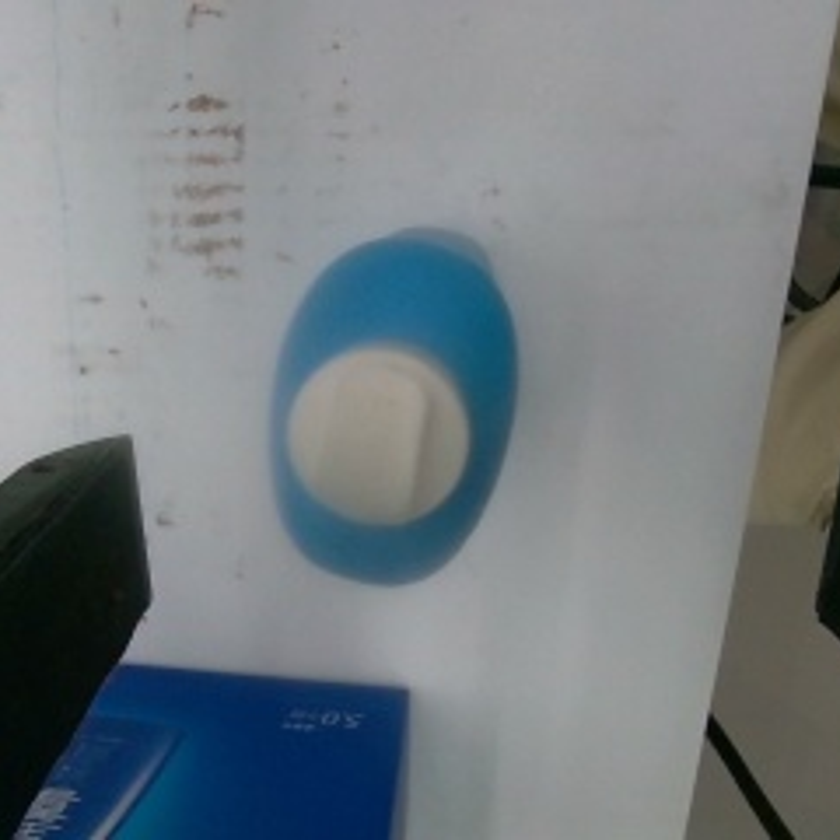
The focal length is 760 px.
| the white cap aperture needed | 31mm |
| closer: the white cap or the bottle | the white cap |
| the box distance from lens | 302mm |
